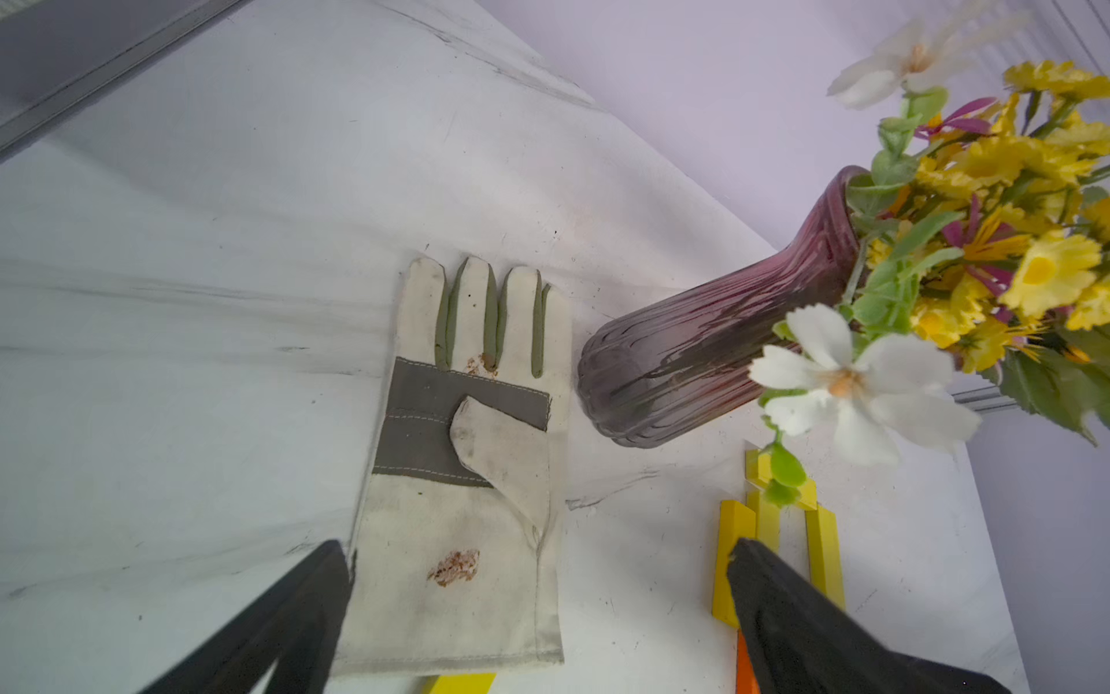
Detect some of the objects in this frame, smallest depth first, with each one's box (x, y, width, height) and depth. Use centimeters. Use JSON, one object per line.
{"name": "white work glove", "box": [332, 257, 239, 419], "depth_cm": 25.0}
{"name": "purple glass vase", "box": [578, 167, 287, 281], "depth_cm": 27.4}
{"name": "yellow block", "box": [747, 489, 33, 64], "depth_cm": 37.4}
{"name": "yellow block", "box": [805, 507, 40, 103], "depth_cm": 39.2}

